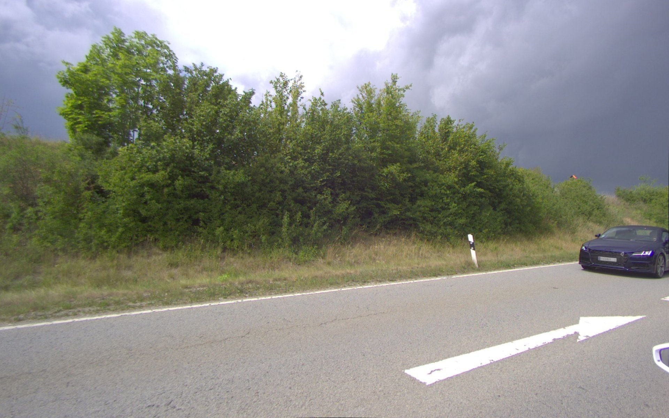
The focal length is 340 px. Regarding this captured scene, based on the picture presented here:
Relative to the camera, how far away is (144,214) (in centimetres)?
984

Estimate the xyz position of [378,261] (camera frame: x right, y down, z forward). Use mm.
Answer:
(1386, 1572, 11334)

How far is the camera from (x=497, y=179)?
1806 centimetres

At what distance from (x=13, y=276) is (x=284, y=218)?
6.27m

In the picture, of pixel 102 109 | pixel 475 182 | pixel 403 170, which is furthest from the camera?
pixel 475 182

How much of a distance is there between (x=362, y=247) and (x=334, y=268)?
2895 mm

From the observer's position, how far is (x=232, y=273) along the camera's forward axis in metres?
8.74

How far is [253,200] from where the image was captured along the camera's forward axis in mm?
11079

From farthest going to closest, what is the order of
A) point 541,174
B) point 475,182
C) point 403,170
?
point 541,174 > point 475,182 > point 403,170

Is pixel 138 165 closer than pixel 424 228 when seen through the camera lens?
Yes

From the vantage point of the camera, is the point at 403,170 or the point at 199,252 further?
the point at 403,170

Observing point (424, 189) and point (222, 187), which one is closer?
point (222, 187)

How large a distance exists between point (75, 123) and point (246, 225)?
19.5ft

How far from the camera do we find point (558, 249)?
15402mm

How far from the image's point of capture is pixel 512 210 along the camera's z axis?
60.6ft

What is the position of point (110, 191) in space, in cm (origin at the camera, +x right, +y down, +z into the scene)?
(-643, -56, 972)

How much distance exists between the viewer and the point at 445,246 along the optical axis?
562 inches

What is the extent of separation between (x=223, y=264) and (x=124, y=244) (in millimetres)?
2508

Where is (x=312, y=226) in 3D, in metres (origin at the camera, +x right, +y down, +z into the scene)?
(-0.80, 0.47, 11.21)

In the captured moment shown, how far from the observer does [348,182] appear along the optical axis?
13543 mm

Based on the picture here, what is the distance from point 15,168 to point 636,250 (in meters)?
17.7

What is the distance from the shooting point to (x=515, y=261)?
37.6ft

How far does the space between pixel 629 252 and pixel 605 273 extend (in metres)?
1.71
